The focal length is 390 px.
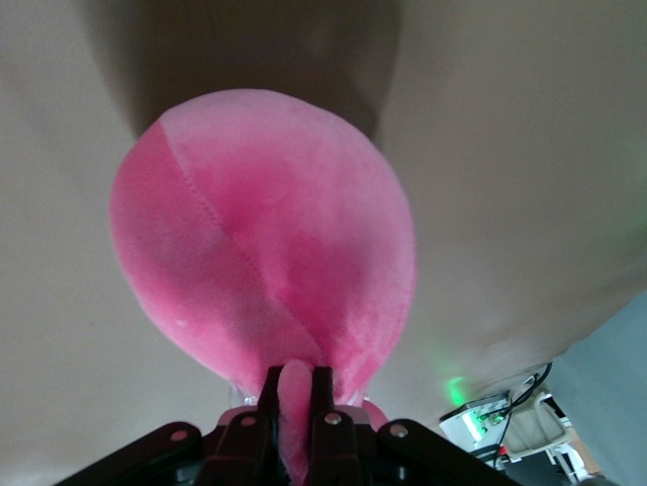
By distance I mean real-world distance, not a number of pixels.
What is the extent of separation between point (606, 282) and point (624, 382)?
1.221 ft

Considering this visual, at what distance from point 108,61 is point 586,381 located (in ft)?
3.860

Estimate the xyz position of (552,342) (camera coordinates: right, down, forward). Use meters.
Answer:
(0.526, 0.228, 0.901)

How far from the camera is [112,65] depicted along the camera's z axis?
0.630ft

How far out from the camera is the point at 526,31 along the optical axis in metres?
0.244

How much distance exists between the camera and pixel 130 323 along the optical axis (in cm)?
36.4

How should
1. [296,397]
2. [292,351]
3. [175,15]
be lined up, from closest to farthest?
[296,397] < [292,351] < [175,15]

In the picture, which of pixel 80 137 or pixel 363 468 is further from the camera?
pixel 80 137

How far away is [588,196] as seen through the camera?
16.82 inches

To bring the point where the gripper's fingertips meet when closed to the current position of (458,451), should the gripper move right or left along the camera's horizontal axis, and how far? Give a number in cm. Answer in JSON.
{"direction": "right", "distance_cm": 4.5}

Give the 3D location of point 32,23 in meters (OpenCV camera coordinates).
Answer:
(-0.129, -0.097, 0.171)

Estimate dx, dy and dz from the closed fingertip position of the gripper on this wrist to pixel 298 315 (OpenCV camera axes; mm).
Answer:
(-1, -30, 3)

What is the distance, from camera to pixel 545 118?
0.311 m

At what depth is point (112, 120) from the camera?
213mm

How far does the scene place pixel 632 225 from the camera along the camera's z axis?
20.39 inches

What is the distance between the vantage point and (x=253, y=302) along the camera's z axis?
166mm

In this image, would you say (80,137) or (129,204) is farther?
(80,137)

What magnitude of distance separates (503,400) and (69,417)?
1.131 m

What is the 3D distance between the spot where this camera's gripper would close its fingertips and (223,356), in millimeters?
34

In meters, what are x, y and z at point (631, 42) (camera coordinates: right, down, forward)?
(0.216, -0.143, 0.275)

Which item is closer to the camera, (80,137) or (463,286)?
(80,137)

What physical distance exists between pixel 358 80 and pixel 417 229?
180mm

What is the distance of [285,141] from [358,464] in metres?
0.130

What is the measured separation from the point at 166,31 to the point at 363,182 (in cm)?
12.1

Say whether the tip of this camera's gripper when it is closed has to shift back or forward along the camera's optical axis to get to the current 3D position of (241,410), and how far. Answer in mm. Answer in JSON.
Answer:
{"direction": "back", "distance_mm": 30}

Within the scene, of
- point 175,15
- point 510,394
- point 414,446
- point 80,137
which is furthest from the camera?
point 510,394

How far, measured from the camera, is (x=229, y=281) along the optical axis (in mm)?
168
